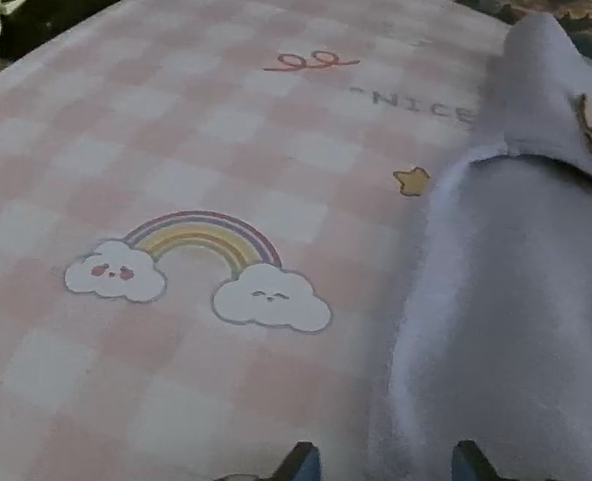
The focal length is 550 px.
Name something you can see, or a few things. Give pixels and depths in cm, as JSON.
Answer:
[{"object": "pink checked table mat", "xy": [92, 167], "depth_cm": 24.7}, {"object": "sweater", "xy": [574, 330], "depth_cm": 19.7}]

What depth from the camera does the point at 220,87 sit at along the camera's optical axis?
1.005ft

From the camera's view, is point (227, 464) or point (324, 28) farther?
point (324, 28)

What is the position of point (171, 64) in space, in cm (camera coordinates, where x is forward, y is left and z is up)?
(32.1, 7.8, 10.8)

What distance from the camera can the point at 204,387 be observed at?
0.18 m

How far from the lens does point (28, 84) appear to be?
29.5cm

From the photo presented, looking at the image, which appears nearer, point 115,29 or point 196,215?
point 196,215

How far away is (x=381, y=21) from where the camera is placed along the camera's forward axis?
0.41 metres

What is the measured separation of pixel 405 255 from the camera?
0.749ft

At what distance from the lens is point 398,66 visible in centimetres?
35.4

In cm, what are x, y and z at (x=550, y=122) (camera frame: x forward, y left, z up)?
(28.7, -14.1, 7.1)

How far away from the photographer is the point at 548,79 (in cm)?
30.7

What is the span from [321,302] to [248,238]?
4.2 cm

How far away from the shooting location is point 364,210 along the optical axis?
245 millimetres

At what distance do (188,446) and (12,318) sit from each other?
0.08m

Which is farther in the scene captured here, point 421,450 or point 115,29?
point 115,29

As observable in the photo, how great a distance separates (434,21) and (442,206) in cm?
25.6

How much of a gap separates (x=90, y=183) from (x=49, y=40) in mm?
168
